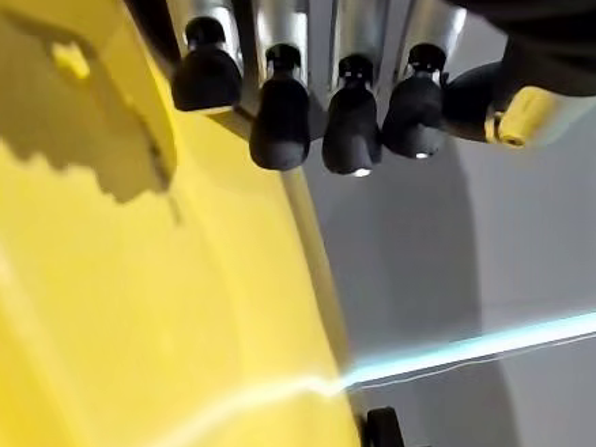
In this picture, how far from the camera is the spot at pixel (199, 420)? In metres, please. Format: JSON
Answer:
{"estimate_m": 0.106}
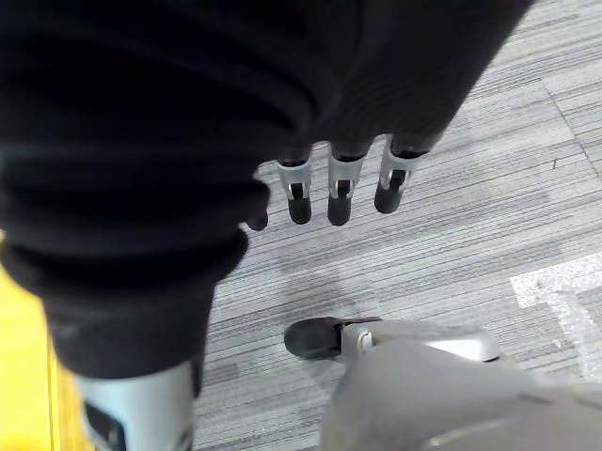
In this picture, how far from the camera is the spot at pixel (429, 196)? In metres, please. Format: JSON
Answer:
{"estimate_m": 0.534}
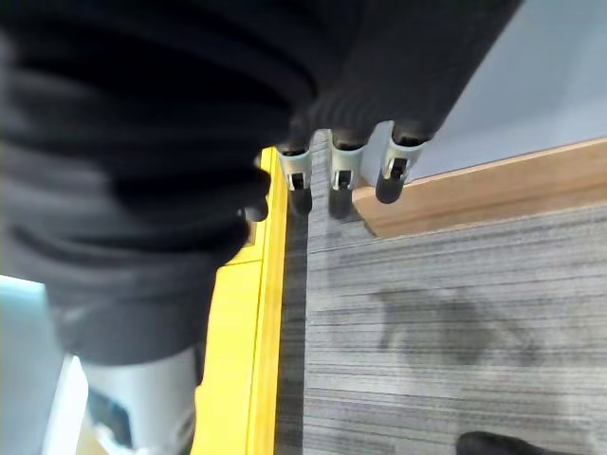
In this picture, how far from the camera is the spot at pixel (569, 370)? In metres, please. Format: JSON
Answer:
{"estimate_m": 0.428}
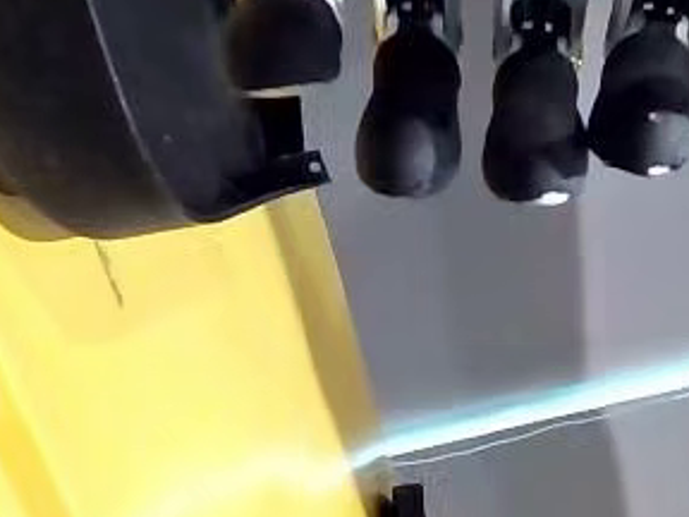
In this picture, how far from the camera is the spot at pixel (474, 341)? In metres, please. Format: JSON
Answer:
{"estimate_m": 0.929}
